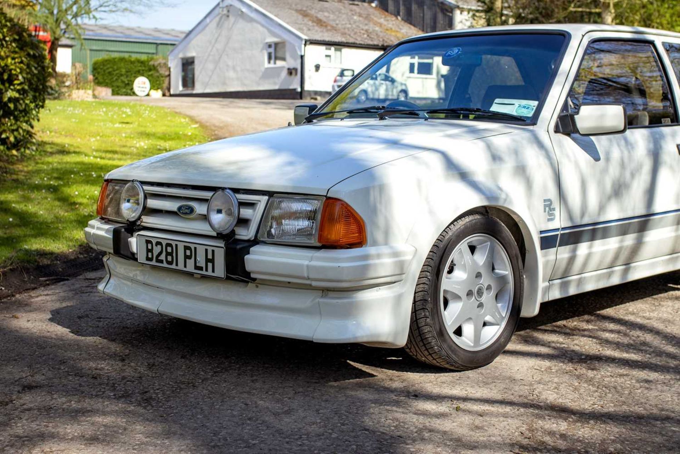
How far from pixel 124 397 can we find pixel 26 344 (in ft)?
3.52

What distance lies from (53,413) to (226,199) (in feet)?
3.63

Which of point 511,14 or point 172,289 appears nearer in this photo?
point 172,289

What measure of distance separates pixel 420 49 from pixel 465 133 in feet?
4.55

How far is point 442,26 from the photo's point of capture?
43.0 meters

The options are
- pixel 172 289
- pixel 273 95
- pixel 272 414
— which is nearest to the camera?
pixel 272 414

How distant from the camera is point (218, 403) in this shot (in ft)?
10.7

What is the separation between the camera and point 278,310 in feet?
11.1

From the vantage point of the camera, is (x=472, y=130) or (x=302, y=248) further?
(x=472, y=130)

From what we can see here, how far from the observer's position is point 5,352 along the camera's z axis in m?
3.96

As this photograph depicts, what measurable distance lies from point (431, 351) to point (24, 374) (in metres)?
1.83

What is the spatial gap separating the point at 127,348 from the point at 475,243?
182cm

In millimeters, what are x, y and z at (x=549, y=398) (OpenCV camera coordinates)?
(891, 728, 3398)

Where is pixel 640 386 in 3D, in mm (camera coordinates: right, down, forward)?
(1345, 712, 3576)

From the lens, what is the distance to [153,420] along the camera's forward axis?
307 centimetres

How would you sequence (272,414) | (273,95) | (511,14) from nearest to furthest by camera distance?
(272,414)
(511,14)
(273,95)

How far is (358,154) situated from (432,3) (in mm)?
41900

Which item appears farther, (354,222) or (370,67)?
(370,67)

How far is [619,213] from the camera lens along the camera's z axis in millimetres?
4312

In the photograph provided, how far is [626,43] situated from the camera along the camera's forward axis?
15.6 feet

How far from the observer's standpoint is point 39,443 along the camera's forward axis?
9.32 feet

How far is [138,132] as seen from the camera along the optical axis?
15844mm

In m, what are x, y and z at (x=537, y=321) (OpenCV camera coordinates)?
(1.17, 0.56, 4.73)
